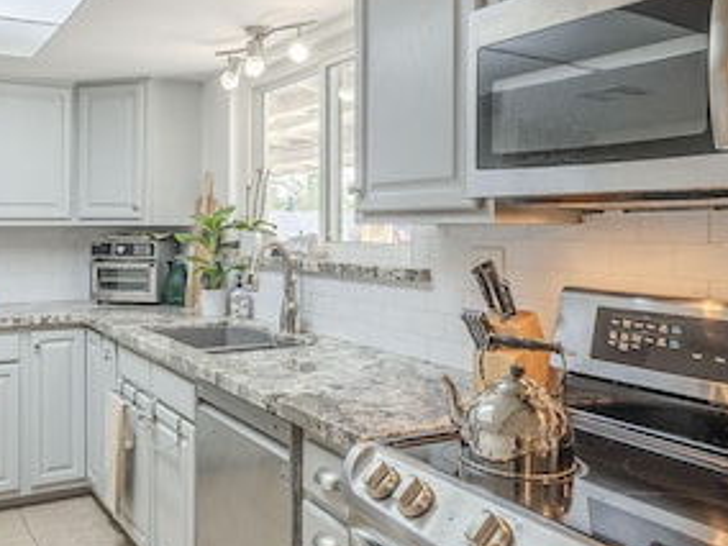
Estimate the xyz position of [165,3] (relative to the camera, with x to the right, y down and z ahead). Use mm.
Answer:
(-684, -923, 2432)

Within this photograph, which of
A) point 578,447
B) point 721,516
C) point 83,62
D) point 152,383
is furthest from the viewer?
point 83,62

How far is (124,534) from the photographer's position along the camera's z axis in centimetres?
312

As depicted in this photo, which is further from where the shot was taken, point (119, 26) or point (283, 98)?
point (283, 98)

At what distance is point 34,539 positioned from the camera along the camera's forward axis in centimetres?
304

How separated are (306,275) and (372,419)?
1376 millimetres

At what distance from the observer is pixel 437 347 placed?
2.35 m

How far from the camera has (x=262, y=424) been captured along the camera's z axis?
75.0 inches

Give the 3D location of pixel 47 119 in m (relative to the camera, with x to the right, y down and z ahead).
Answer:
(-1.65, -0.80, 3.63)

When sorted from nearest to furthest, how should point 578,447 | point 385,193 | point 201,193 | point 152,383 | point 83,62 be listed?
1. point 578,447
2. point 385,193
3. point 152,383
4. point 83,62
5. point 201,193

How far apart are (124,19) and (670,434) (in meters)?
2.17

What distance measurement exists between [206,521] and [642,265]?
4.56 feet

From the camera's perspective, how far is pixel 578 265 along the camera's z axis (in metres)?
1.90

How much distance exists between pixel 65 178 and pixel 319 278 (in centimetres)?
165

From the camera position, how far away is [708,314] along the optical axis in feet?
5.08

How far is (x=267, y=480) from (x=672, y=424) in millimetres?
919

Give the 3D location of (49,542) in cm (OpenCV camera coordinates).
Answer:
(-131, 111, 302)

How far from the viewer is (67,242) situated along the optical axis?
4008mm

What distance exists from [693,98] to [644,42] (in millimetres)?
139

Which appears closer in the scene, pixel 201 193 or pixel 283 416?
pixel 283 416

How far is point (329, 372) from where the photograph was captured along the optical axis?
219cm

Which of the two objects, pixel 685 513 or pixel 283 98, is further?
pixel 283 98

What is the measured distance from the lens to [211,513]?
218 centimetres
